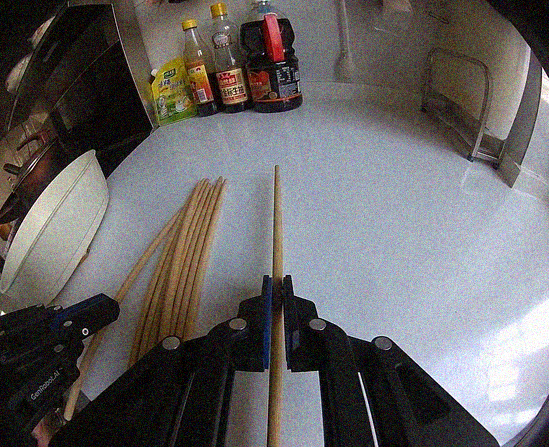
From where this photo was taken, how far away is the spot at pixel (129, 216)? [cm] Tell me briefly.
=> I'd estimate 22.3cm.
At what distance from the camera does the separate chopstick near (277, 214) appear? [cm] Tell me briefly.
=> Somewhere near 17.1cm.
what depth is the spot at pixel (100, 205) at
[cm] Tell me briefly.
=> I'd say 21.1cm.
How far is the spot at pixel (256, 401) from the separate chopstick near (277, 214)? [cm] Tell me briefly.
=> Approximately 13.8cm.
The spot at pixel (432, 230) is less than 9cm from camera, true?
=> no
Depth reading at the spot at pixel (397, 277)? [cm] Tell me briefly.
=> Maybe 13.4cm.
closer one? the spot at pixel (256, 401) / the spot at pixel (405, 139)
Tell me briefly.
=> Should be the spot at pixel (256, 401).
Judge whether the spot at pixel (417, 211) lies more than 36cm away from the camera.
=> no
